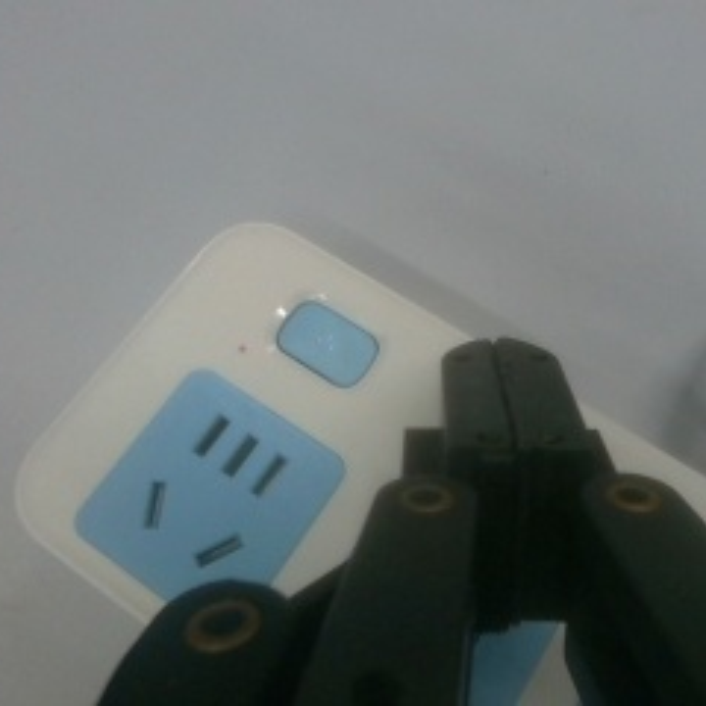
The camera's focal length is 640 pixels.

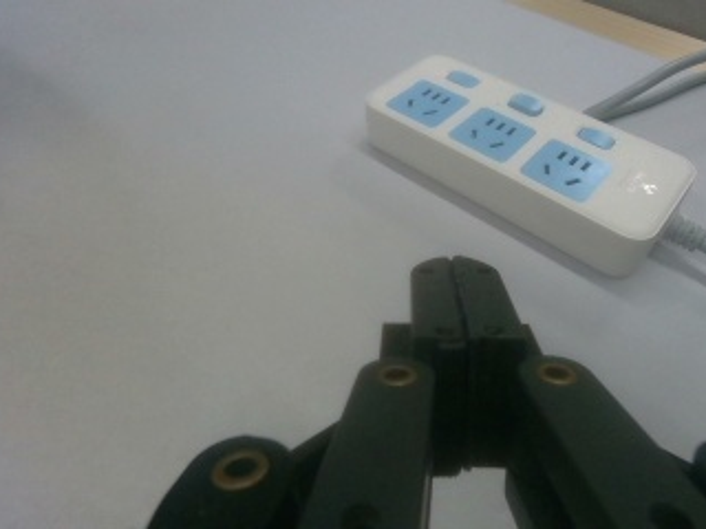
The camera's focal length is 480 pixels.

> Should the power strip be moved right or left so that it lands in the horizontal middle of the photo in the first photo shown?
right
